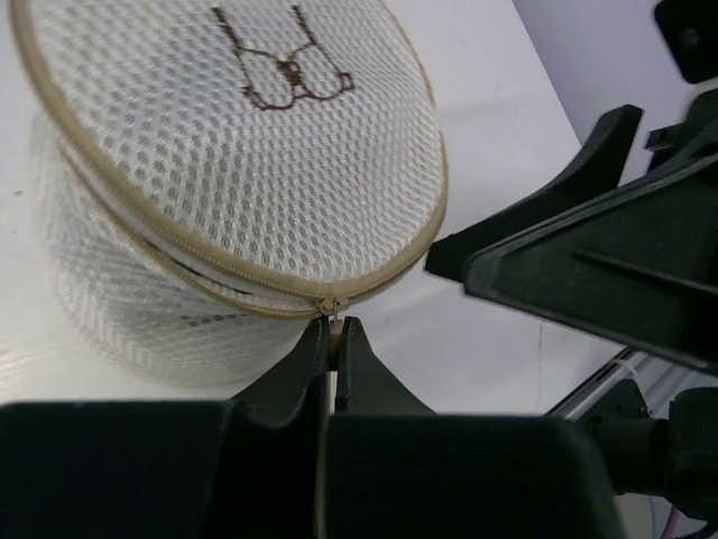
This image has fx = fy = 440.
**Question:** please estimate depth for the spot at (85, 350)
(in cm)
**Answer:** 23.8cm

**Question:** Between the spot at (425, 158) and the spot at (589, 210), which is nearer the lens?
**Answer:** the spot at (589, 210)

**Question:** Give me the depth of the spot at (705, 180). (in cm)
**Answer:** 13.3cm

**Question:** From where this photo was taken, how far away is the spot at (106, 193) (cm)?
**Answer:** 11.5cm

